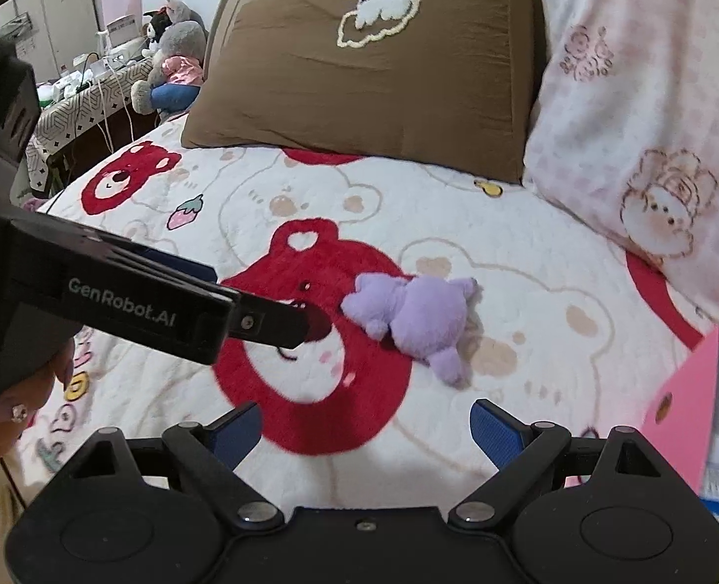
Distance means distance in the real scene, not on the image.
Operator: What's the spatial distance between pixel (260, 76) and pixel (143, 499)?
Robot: Roughly 64.1 cm
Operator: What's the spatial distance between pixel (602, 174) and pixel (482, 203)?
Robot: Roughly 14.8 cm
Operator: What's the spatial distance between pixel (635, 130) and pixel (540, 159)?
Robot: Roughly 12.8 cm
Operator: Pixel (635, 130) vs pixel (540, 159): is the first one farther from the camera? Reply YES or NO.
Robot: NO
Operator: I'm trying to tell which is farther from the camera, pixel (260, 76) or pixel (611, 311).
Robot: Pixel (260, 76)
